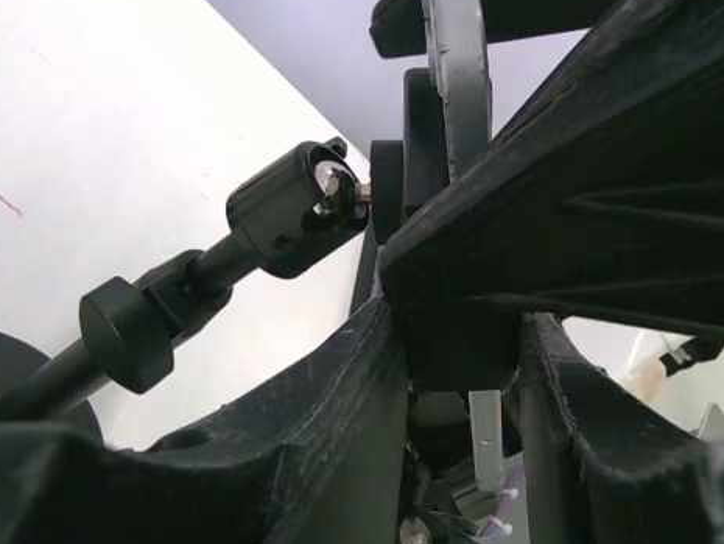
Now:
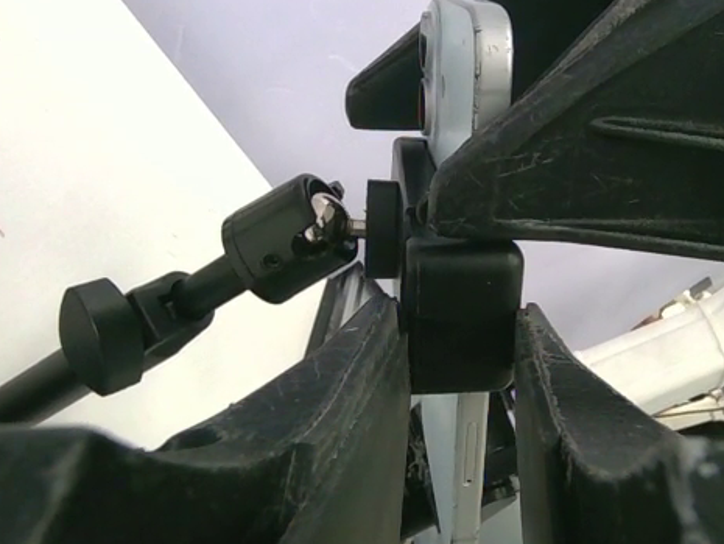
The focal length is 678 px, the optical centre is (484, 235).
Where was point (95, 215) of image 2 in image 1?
[116, 169]
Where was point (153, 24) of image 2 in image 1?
out of view
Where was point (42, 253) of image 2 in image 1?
[65, 223]
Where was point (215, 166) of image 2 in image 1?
[241, 86]
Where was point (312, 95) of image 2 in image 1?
out of view
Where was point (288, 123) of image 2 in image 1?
[314, 26]
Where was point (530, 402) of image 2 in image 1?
on the gripper
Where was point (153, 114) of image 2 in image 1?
[165, 40]
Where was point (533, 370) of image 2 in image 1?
on the gripper
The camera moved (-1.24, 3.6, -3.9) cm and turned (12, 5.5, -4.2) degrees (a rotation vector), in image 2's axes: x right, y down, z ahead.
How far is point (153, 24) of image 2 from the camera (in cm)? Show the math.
In image 1: out of view, so can't triangulate
Depth by eye: about 61.5 cm
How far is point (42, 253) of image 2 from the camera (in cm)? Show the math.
In image 1: (65, 223)
Lens distortion: small
With the camera's turn undone = (65, 223) rotated by (-12, -5.5, 4.2) degrees = (-41, 335)
Disparity in x = -41 - 42 = -83 px
Pixels from centre = -41 - 484 = -525 px
Depth = (focal length * move right - pixels from centre * move ahead) / disparity = (678 * (-1.24) - (-525) * (-3.9)) / (-83) = (-840.72 - 2047.5) / (-83) = -2888.22 / (-83) = 34.8 cm
